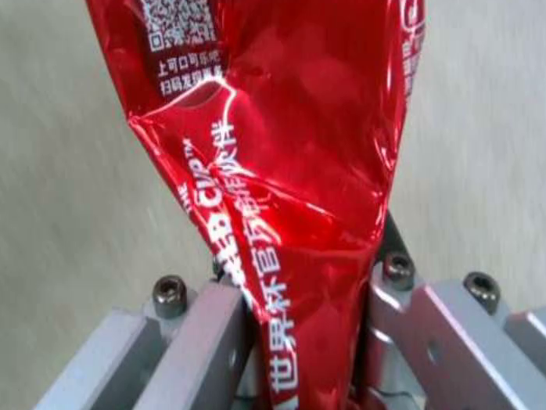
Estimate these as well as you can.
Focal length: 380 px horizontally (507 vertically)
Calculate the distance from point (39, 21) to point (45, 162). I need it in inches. 5.5
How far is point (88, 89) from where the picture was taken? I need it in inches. 15.5
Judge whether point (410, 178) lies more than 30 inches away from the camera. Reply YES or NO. NO.
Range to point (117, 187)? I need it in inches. 14.4
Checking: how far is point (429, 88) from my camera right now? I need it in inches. 22.5
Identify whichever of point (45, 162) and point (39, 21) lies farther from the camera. point (39, 21)
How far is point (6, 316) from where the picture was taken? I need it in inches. 11.8
